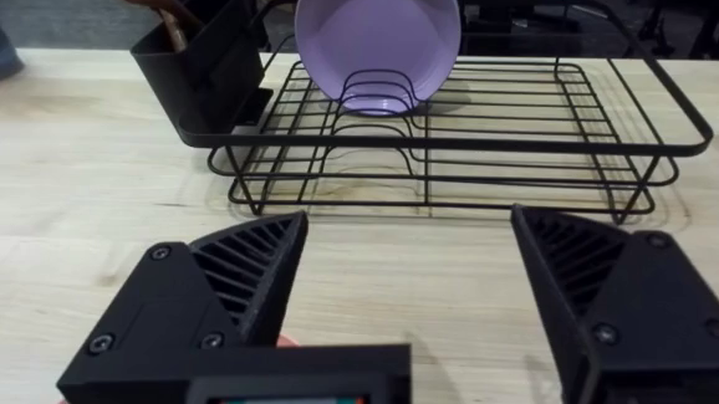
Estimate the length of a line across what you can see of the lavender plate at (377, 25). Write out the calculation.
Actual size ~ 17.3 cm
Opposite edges: (295, 36), (460, 36)
Size in the image = 460 - 295 = 165 px
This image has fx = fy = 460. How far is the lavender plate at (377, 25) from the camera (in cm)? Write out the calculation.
Distance = focal length * actual size / size in the image = 460 * 17.3 / 165 = 48.2 cm
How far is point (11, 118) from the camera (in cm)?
53.4
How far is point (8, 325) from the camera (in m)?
0.324
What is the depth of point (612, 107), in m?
0.528
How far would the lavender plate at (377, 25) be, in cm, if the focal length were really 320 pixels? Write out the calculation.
Distance = focal length * actual size / size in the image = 320 * 17.3 / 165 = 33.6 cm
